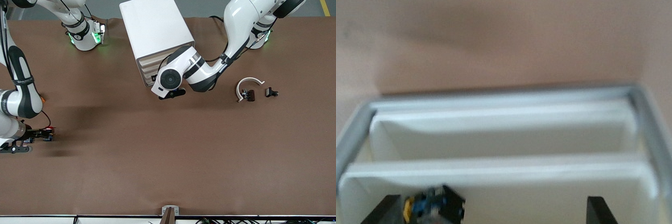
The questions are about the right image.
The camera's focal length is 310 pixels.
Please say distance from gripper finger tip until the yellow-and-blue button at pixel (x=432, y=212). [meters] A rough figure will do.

~0.12m

